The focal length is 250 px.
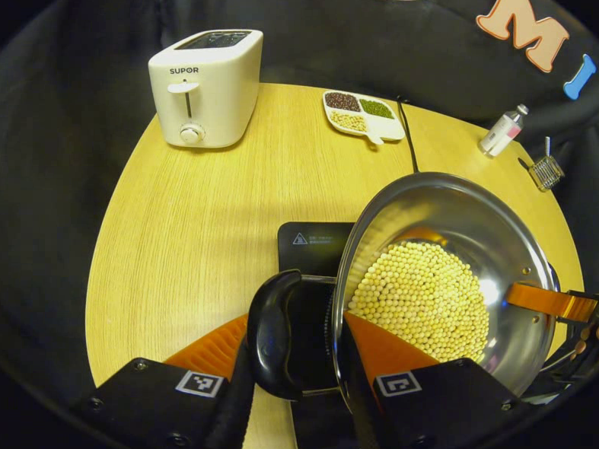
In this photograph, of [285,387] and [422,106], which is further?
[422,106]

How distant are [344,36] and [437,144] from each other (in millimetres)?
334

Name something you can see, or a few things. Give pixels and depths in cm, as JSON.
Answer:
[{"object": "induction cooktop", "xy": [312, 239], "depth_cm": 22.7}, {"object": "toaster", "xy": [205, 87], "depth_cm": 21.8}, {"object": "table", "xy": [194, 200], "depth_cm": 27.8}, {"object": "steel pot", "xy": [445, 277], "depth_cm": 20.8}]

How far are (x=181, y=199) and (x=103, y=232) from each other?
117 millimetres

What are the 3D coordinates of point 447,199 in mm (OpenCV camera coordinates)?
(133, -24, 189)

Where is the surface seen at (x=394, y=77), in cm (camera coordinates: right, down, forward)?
(22.6, -39.0, 44.3)

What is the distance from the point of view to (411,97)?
498 mm

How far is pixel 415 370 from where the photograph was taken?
6.8cm

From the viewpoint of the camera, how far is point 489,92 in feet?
1.360

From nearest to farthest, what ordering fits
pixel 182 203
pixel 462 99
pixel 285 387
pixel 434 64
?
1. pixel 285 387
2. pixel 182 203
3. pixel 434 64
4. pixel 462 99

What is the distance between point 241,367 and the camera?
0.088 metres

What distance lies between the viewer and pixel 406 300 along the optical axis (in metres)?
0.190

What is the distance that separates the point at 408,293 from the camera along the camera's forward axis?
19.3 centimetres

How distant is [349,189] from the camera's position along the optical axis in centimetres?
32.8

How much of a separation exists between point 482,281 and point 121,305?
1.300 ft

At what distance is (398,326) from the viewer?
176 millimetres

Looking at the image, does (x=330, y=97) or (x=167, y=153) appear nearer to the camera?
(x=167, y=153)

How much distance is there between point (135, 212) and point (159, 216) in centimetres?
3.5
